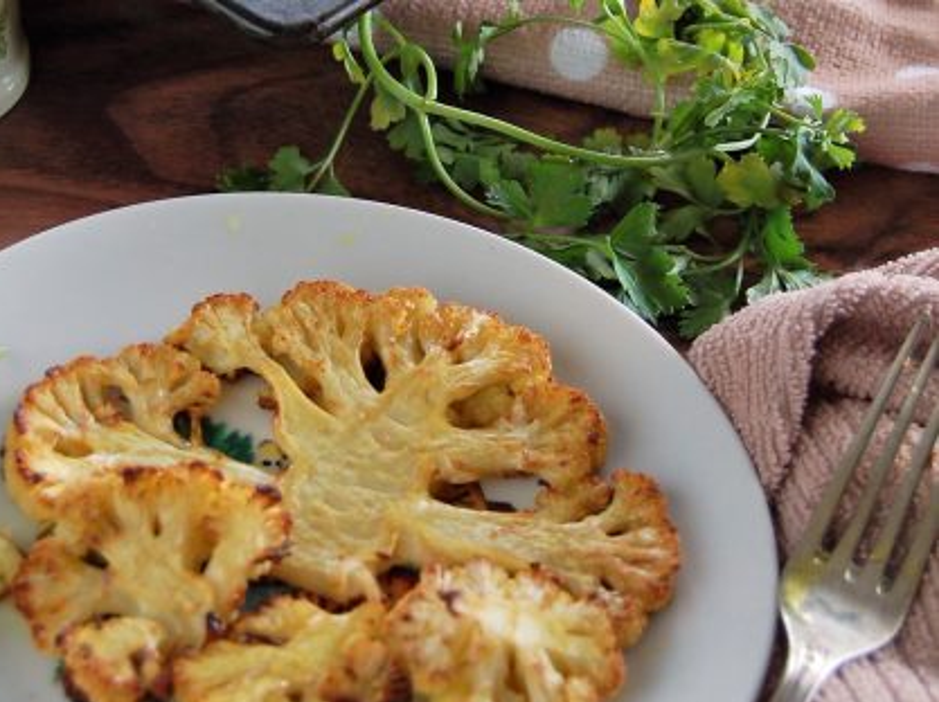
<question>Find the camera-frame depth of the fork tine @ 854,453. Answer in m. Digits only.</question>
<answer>0.551</answer>
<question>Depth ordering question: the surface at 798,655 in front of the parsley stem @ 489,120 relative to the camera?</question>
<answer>yes</answer>
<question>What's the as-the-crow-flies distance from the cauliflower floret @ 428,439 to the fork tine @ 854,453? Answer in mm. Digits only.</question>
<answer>87</answer>
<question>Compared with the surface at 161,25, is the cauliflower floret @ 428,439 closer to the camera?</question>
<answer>yes</answer>
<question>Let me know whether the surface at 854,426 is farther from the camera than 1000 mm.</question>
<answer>no</answer>
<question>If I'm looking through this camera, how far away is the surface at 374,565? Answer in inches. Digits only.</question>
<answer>20.5</answer>
